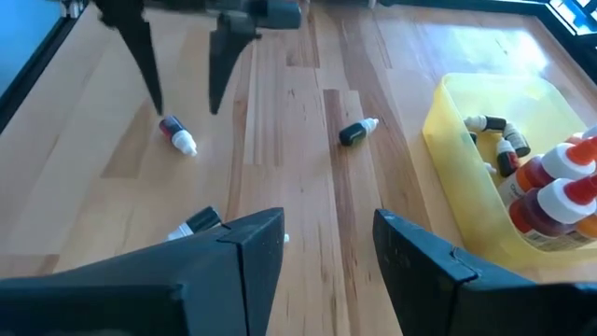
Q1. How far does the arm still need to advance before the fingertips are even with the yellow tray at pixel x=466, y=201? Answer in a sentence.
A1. The fingertips would draw even with the yellow tray at pixel x=466, y=201 after a forward move of 14.7 centimeters.

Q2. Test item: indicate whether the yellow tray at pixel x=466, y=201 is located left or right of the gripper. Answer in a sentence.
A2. To line up with the yellow tray at pixel x=466, y=201, the gripper must shift right.

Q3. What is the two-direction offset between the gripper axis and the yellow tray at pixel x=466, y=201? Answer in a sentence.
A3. Aligning the claw with the yellow tray at pixel x=466, y=201 in the gripper's own frame takes 13.5 centimeters right and 6.6 centimeters down.

